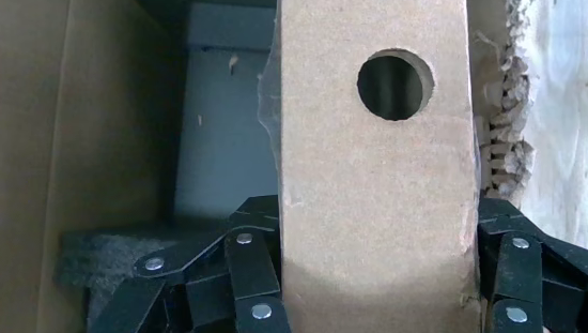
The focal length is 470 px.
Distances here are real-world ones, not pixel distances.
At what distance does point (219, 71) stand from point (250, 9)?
0.235 ft

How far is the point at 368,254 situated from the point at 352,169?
22 millimetres

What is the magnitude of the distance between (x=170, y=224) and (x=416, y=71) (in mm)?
406

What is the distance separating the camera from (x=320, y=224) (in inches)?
4.69

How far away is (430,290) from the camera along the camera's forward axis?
0.117 meters

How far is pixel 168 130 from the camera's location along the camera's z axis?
0.513 metres

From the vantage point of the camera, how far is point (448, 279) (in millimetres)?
117

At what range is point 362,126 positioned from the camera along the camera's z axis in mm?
120

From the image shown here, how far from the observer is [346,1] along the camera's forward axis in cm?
12.2

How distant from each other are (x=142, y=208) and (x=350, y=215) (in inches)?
16.05

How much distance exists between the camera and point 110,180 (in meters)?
0.440

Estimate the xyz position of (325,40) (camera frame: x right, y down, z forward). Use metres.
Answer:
(0.008, -0.033, 0.121)

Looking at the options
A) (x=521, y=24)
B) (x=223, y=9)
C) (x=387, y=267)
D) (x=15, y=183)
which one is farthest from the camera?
(x=223, y=9)

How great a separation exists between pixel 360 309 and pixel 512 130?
146mm

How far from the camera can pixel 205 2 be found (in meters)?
0.466

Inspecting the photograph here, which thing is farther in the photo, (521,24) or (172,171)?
(172,171)

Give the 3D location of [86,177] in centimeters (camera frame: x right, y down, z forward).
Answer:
(-17.1, 0.9, 40.9)

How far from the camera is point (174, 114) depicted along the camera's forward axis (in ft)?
1.681

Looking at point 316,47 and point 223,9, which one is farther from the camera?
point 223,9

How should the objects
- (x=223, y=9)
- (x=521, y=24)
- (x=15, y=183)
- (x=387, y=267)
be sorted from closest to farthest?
(x=387, y=267)
(x=521, y=24)
(x=15, y=183)
(x=223, y=9)

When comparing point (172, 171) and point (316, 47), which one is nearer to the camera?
point (316, 47)

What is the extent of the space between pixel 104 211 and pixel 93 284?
0.248ft

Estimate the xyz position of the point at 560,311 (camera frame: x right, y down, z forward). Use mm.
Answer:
(64, 35, 105)
